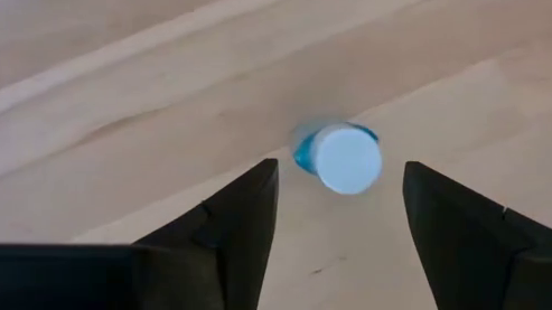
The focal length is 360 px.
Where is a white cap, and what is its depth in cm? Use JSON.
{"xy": [336, 156], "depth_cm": 12.2}
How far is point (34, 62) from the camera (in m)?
0.205
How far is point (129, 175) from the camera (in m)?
0.206
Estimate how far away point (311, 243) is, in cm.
20.9
